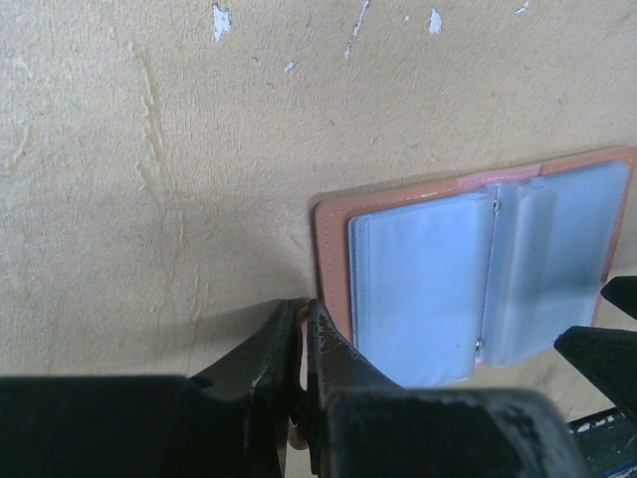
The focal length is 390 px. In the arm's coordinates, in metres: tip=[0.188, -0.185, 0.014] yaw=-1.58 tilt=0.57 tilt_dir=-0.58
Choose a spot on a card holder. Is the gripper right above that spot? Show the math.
Card holder: at (481, 274)
Spot straight below the gripper: (298, 302)
Error right in the image ≈ 0.081 m
Error up in the image ≈ 0.003 m
Image right, in the arm's axes = (cos(yaw), sin(yaw)) = (cos(-1.58), sin(-1.58)) = (-0.009, -1.000)
Image up, in the arm's axes = (-sin(yaw), cos(yaw)) = (1.000, -0.009)
Move = error right · image right + error up · image up = 0.081 · (-0.009, -1.000) + 0.003 · (1.000, -0.009) = (0.002, -0.081) m
Goal = tip + move = (0.188, -0.185) + (0.002, -0.081) = (0.190, -0.266) m
Length of the move = √(0.002² + (-0.081)²) = 0.081 m
Lined up (within 0.02 m)? 0.081 ≥ 0.02, so no
